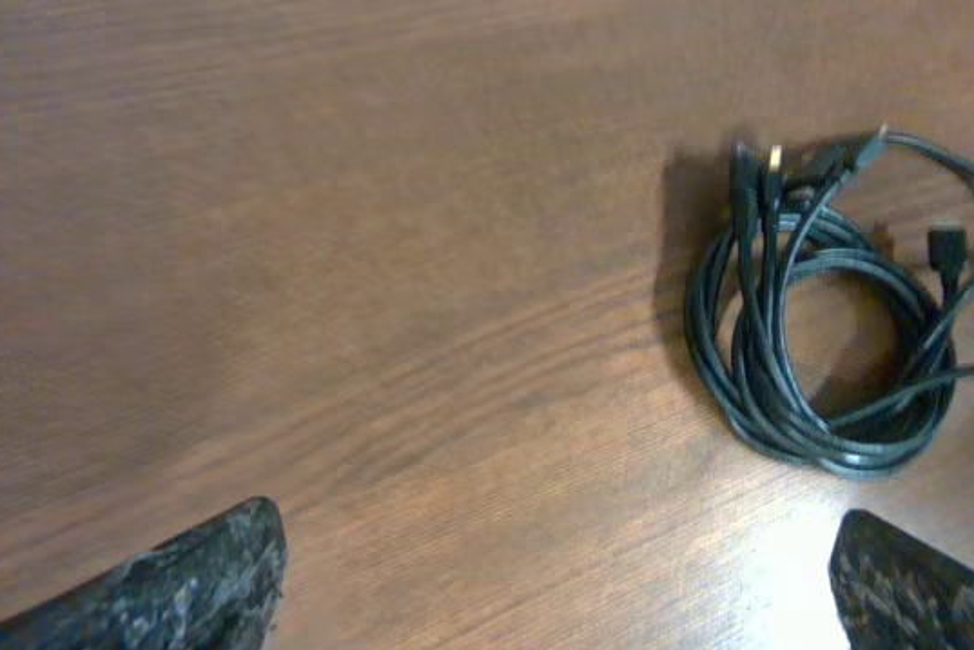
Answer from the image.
- What is the fingertip distance to the plug at <945, 235>? A rough figure will do. Write numbers in words.
- Twenty-seven centimetres
